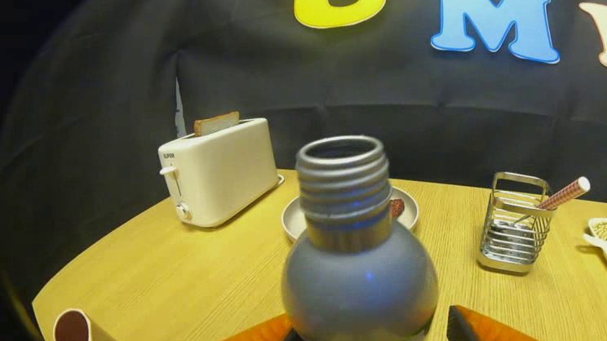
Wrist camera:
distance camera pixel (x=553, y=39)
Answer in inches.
12.8 in

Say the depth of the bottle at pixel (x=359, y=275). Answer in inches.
2.8 in

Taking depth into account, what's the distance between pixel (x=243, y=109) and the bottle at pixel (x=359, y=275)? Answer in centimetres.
83.7 cm

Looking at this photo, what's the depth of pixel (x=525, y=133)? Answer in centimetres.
42.8 cm

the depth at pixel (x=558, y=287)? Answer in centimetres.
14.9 cm

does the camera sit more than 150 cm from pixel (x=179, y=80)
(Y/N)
N

